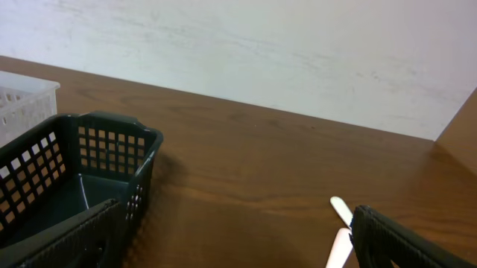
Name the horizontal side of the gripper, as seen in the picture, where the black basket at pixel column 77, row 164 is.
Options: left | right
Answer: left
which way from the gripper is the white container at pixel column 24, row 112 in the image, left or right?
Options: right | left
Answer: left
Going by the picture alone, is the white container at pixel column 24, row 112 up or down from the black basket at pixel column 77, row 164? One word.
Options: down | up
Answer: up
